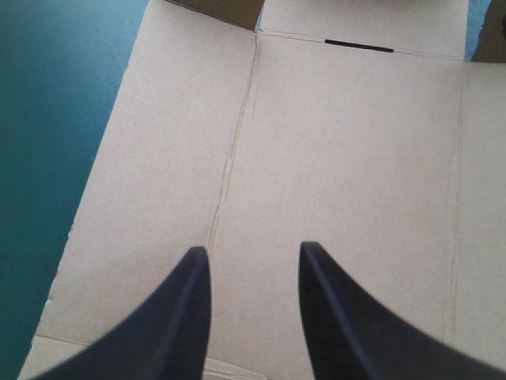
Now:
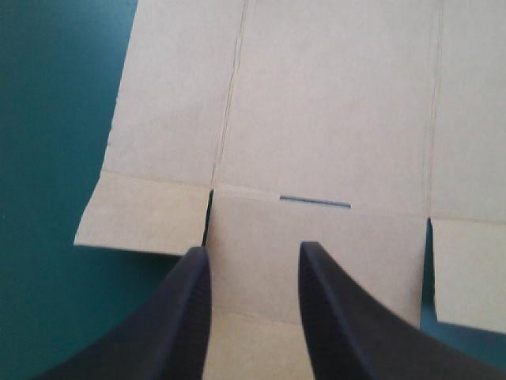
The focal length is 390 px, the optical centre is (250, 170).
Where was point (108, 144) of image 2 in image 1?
[50, 287]
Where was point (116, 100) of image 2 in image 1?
[69, 227]
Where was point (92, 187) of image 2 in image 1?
[21, 343]
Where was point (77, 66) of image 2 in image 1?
[25, 179]
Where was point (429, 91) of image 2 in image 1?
[446, 254]
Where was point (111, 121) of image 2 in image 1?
[59, 254]
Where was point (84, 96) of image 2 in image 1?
[28, 217]
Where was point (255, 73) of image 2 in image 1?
[244, 209]
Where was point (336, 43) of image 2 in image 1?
[339, 184]
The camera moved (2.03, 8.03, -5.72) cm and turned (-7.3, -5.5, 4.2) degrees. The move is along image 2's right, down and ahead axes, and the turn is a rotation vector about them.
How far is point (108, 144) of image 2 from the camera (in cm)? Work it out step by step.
In image 1: (50, 287)
Lens distortion: small
Corrected for the turn = (50, 287) rotated by (7.3, 5.5, -4.2) degrees = (107, 243)
Shift in y = 243 - 144 = 99 px
Pixels from centre = 243 - 170 = 73 px
Depth = (focal length * move down - pixels from centre * move ahead) / shift = (390 * 8.03 - 73 * (-5.72)) / 99 = (3131.7 - (-417.56)) / 99 = 3549.26 / 99 = 35.9 cm
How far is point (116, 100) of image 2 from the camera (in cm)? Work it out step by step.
In image 1: (69, 227)
Lens distortion: small
Corrected for the turn = (69, 227) rotated by (7.3, 5.5, -4.2) degrees = (117, 187)
Shift in y = 187 - 100 = 87 px
Pixels from centre = 187 - 170 = 17 px
Depth = (focal length * move down - pixels from centre * move ahead) / shift = (390 * 8.03 - 17 * (-5.72)) / 87 = (3131.7 - (-97.24)) / 87 = 3228.94 / 87 = 37.1 cm
